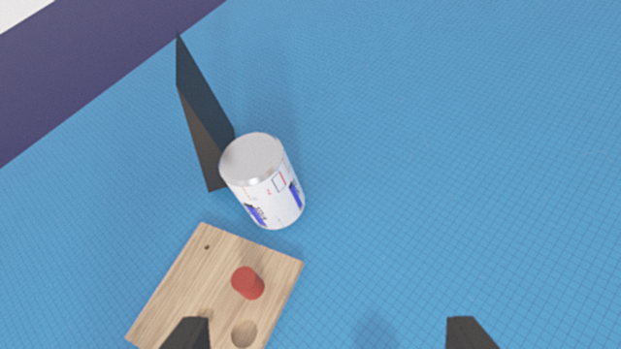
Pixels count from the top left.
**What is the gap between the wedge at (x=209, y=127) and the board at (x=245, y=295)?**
about 52 mm

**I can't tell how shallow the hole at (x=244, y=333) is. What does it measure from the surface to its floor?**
about 9 mm

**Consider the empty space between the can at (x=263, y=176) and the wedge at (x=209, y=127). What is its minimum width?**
about 37 mm

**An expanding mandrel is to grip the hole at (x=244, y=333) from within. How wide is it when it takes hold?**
about 30 mm

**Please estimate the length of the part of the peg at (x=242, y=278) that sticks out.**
about 32 mm

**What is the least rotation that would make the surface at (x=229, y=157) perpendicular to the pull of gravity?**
about 1 deg

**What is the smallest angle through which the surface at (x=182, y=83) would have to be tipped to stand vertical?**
about 0 deg

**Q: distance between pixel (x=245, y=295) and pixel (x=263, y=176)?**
about 130 mm

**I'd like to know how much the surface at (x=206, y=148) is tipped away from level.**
about 90 deg

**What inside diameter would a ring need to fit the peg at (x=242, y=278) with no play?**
about 28 mm

